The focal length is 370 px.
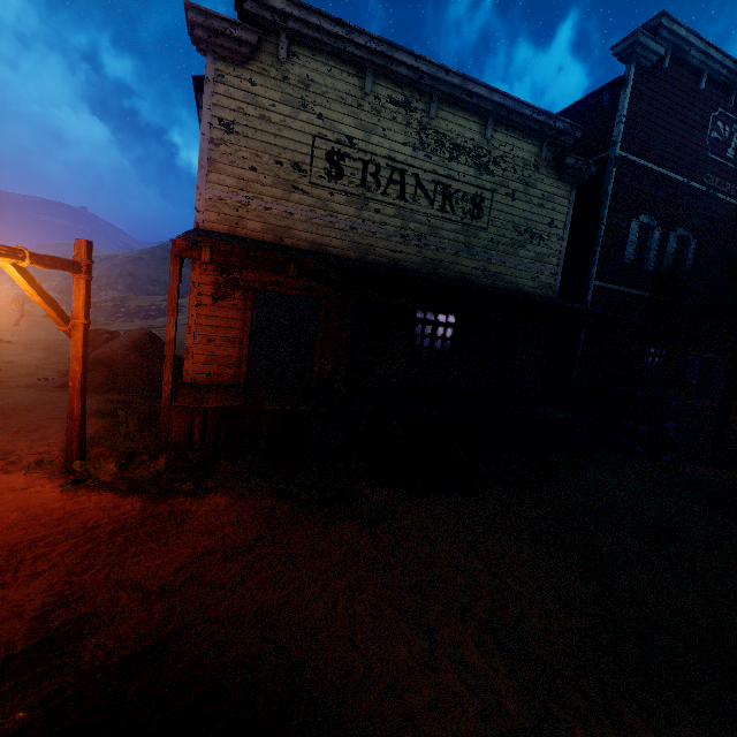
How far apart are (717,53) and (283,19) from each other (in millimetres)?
14115

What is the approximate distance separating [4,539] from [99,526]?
83 centimetres

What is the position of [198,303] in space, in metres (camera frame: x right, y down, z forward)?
(-3.62, -1.39, 7.85)

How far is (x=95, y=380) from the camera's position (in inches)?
396

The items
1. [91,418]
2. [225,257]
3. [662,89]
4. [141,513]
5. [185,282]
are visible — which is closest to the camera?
[141,513]

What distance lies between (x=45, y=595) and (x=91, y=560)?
52 centimetres

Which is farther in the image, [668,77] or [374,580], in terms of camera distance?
[668,77]

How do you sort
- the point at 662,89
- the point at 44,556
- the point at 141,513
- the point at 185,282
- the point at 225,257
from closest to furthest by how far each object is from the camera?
the point at 44,556
the point at 141,513
the point at 225,257
the point at 662,89
the point at 185,282

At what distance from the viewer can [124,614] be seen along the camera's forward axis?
3.19 meters

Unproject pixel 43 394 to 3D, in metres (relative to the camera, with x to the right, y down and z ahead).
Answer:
(-8.17, 0.65, 9.26)

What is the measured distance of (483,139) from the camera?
9.64 meters

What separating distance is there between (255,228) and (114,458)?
5.22m

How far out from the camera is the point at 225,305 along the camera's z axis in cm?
804

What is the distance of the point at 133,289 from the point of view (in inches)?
1543

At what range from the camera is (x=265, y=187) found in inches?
315

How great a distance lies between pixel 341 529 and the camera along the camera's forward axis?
193 inches

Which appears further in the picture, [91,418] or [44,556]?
[91,418]

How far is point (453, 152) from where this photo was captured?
9414 mm

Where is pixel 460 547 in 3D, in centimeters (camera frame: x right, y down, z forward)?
(120, 235, 483)

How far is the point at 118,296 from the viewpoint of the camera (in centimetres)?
3516

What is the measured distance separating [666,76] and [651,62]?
37.4 inches

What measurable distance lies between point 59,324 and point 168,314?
4.63 ft

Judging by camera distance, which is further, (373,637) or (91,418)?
(91,418)
